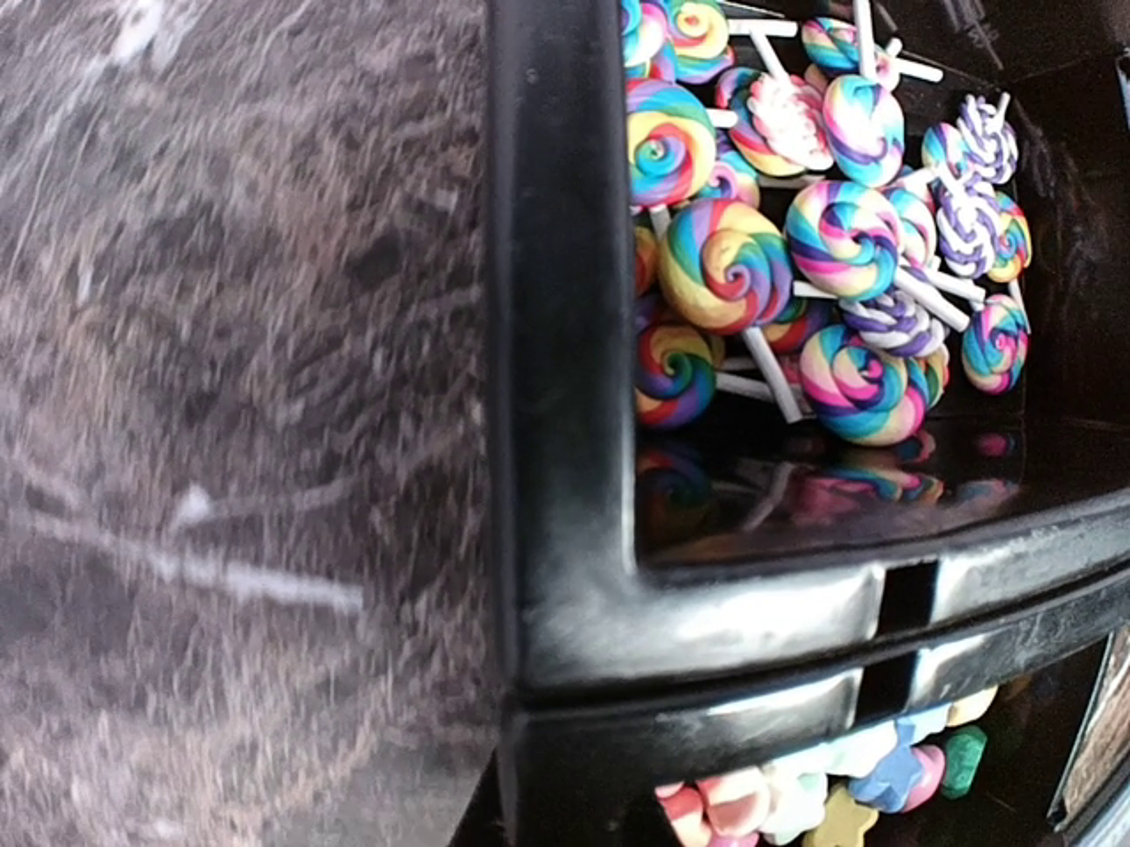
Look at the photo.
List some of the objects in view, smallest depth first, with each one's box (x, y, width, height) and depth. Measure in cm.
1. black plastic bin: [489, 0, 641, 847], 4.9 cm
2. rainbow swirl lollipop: [627, 79, 90, 129], 9.3 cm
3. rainbow swirl lollipop: [659, 199, 134, 136], 9.6 cm
4. rainbow swirl lollipop: [786, 180, 114, 120], 9.6 cm
5. rainbow swirl lollipop: [823, 74, 81, 113], 9.7 cm
6. rainbow swirl lollipop: [669, 0, 65, 83], 9.8 cm
7. rainbow swirl lollipop: [802, 18, 98, 72], 10.1 cm
8. purple white twisted lollipop: [840, 291, 106, 67], 10.2 cm
9. rainbow swirl lollipop: [715, 67, 90, 109], 10.3 cm
10. rainbow swirl lollipop: [692, 132, 69, 76], 10.3 cm
11. rainbow swirl lollipop: [800, 326, 129, 120], 10.3 cm
12. rainbow swirl lollipop: [881, 187, 57, 81], 10.3 cm
13. rainbow swirl lollipop: [636, 325, 84, 104], 10.3 cm
14. rainbow swirl lollipop: [763, 296, 74, 59], 10.6 cm
15. purple white twisted lollipop: [957, 95, 62, 90], 10.7 cm
16. purple white twisted lollipop: [936, 178, 65, 101], 10.7 cm
17. rainbow swirl lollipop: [987, 192, 44, 92], 11.0 cm
18. rainbow swirl lollipop: [962, 295, 67, 100], 11.1 cm
19. pink charm: [900, 745, 45, 68], 13.2 cm
20. green charm: [941, 727, 46, 72], 13.4 cm

